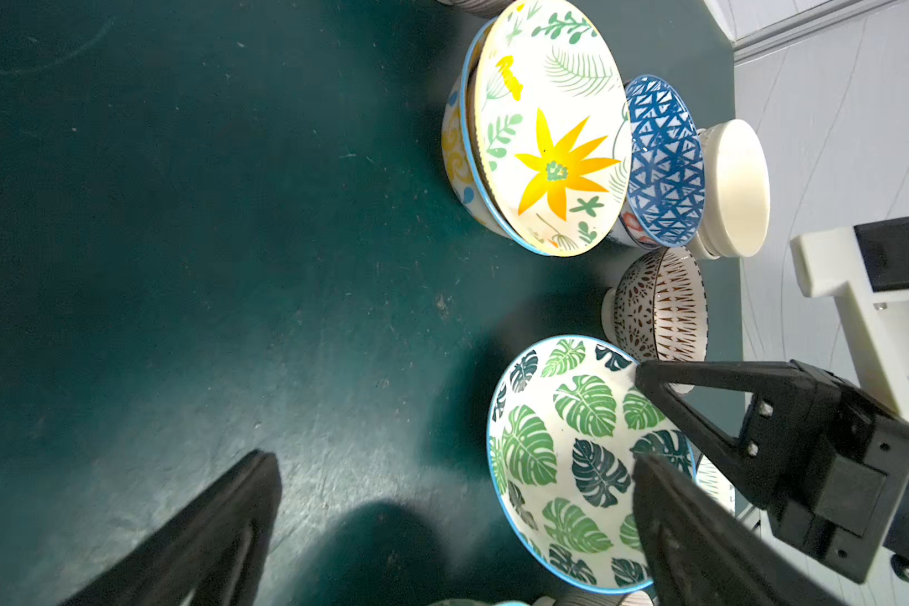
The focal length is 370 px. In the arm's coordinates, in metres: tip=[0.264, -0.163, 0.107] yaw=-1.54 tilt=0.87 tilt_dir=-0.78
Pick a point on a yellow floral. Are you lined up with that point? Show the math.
Yellow floral: at (559, 165)
Where the gripper would land if it went straight down: (321, 400)
Error right in the picture ≈ 0.133 m
Error up in the picture ≈ 0.121 m
Picture right, in the arm's axes = (cos(yaw), sin(yaw)) = (cos(-1.54), sin(-1.54)) = (0.031, -1.000)
Picture up, in the arm's axes = (-sin(yaw), cos(yaw)) = (1.000, 0.031)
Move = error right × picture right + error up × picture up = 0.133 × (0.031, -1.000) + 0.121 × (1.000, 0.031) = (0.125, -0.129) m
New position = tip + move = (0.264, -0.163) + (0.125, -0.129) = (0.389, -0.292) m
Length of the move = √(0.125² + (-0.129)²) = 0.180 m
Lined up (within 0.02 m)? 0.180 ≥ 0.02, so no
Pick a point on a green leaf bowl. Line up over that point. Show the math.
Green leaf bowl: at (574, 421)
Where the gripper would land if it went straight down: (321, 400)
Error right in the picture ≈ 0.149 m
Error up in the picture ≈ -0.030 m
Picture right, in the arm's axes = (cos(yaw), sin(yaw)) = (cos(-1.54), sin(-1.54)) = (0.031, -1.000)
Picture up, in the arm's axes = (-sin(yaw), cos(yaw)) = (1.000, 0.031)
Move = error right × picture right + error up × picture up = 0.149 × (0.031, -1.000) + (-0.030) × (1.000, 0.031) = (-0.025, -0.150) m
New position = tip + move = (0.264, -0.163) + (-0.025, -0.150) = (0.239, -0.313) m
Length of the move = √((-0.025)² + (-0.150)²) = 0.152 m
Lined up before moving (within 0.02 m)? 0.152 ≥ 0.02, so no
